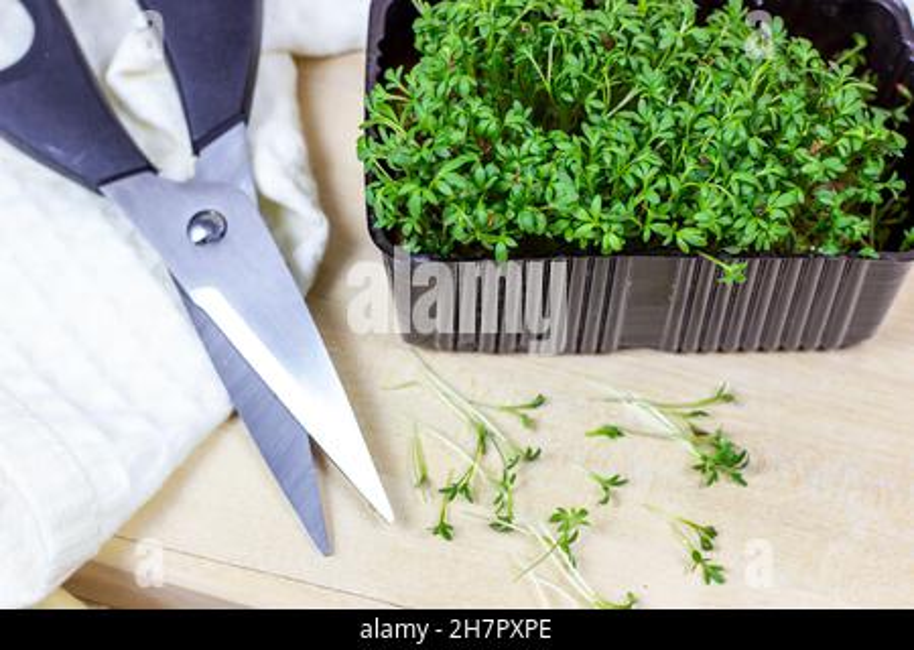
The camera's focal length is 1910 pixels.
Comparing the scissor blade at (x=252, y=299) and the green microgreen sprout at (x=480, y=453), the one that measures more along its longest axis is the scissor blade.
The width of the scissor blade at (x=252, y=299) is 21 millimeters.
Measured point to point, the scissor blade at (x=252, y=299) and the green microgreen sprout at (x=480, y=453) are 66 millimeters apart.
